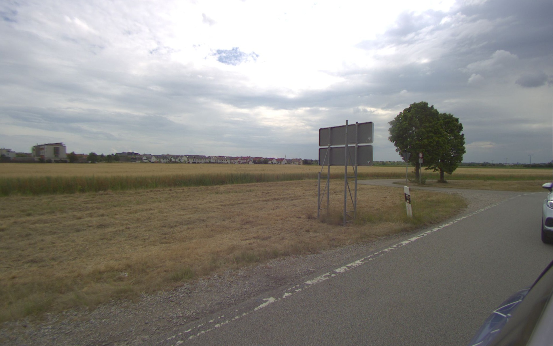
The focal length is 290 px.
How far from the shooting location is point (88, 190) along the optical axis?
16.2m

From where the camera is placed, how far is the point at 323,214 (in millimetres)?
8784

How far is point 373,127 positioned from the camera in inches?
325

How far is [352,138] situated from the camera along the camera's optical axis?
29.0ft

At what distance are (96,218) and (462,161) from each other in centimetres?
3611

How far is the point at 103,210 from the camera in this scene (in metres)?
9.71

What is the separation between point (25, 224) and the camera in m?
7.67

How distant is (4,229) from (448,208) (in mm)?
12961

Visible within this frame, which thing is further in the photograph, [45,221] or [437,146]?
[437,146]

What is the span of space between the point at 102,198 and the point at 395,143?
1141 inches

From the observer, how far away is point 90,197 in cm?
1306

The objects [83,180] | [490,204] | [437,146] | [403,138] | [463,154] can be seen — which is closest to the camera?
[490,204]

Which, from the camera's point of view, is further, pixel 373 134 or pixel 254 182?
pixel 254 182

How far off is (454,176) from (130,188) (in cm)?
4338

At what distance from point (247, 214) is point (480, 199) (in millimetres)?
12339

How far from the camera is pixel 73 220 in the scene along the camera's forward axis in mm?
8466

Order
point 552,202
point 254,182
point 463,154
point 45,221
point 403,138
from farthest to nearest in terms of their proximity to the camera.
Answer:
point 463,154, point 403,138, point 254,182, point 45,221, point 552,202

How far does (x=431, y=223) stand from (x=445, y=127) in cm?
3044

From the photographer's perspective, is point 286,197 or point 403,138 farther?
point 403,138

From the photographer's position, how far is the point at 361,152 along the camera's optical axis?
8569 mm

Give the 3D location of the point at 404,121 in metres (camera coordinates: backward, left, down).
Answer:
(-28.93, -13.37, -4.72)

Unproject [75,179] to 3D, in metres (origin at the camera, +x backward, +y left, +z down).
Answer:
(-16.22, 11.20, 0.55)

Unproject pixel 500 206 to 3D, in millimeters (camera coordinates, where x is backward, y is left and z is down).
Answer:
(-11330, -9034, 1406)
